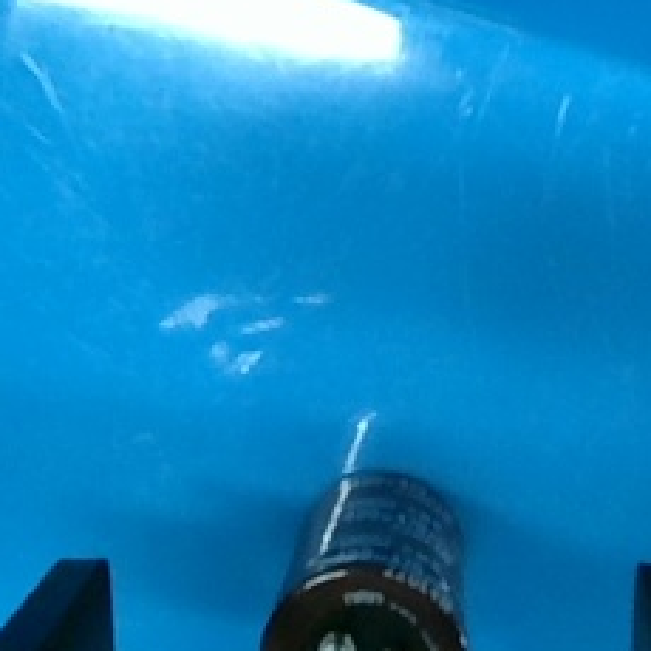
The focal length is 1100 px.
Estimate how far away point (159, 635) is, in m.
0.199
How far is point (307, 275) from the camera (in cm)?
19.1
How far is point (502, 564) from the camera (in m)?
0.197
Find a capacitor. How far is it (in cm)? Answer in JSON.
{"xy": [363, 643], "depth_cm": 15.6}
